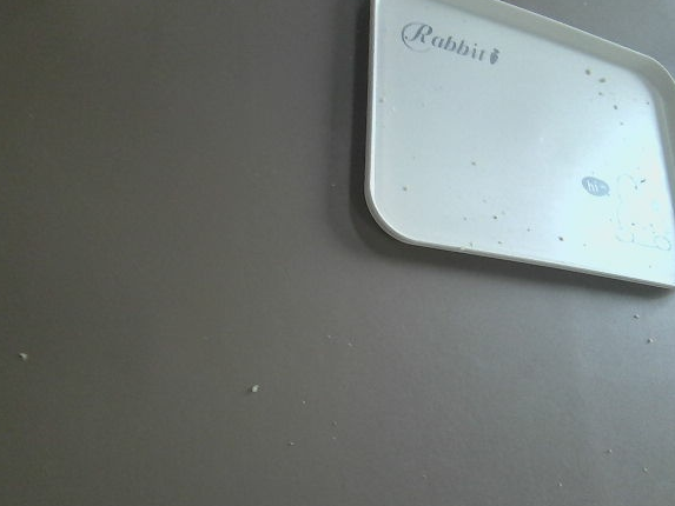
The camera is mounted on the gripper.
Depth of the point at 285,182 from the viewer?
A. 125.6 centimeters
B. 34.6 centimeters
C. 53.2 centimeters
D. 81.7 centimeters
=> B. 34.6 centimeters
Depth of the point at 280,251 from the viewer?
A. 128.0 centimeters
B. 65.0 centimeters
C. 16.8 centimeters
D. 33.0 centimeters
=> D. 33.0 centimeters
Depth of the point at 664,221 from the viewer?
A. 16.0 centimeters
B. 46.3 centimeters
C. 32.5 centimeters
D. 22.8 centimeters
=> B. 46.3 centimeters
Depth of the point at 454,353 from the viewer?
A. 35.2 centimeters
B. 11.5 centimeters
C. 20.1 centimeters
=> A. 35.2 centimeters
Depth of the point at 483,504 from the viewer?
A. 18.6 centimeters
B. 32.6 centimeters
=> B. 32.6 centimeters
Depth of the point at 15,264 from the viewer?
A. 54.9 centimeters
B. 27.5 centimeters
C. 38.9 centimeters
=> B. 27.5 centimeters
